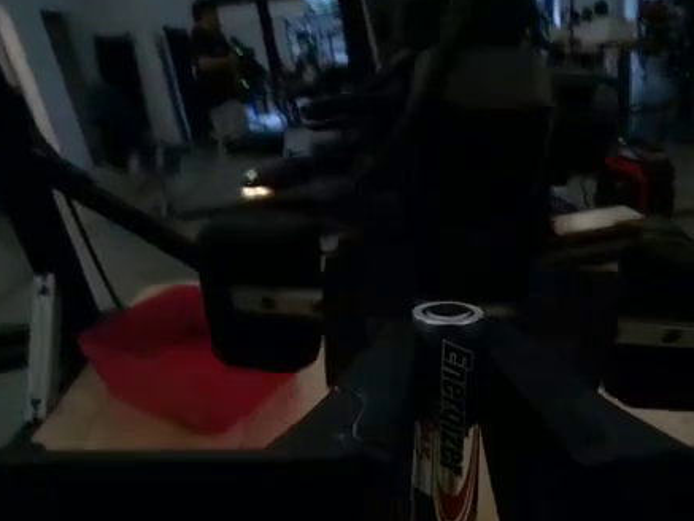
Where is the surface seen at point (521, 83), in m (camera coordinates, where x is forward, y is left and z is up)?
(0.167, -0.058, 0.059)

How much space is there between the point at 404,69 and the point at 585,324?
0.408 feet

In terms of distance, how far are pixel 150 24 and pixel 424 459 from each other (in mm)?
4997

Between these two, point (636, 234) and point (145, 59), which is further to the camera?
point (145, 59)

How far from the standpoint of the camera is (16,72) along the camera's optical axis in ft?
1.757

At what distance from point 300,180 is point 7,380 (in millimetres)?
575

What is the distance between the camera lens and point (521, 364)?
0.261 feet

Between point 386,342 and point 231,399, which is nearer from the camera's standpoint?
point 386,342

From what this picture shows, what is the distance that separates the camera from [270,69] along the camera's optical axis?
158.33 inches

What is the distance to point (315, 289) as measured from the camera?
0.609ft

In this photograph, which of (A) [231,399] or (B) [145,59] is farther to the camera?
(B) [145,59]

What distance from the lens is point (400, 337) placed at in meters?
0.094

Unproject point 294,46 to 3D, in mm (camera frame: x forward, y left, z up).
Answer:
(3926, 389, 1617)

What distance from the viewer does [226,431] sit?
1.509 ft

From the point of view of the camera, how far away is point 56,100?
4.605m

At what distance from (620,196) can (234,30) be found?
3.202 meters

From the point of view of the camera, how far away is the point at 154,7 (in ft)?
14.206
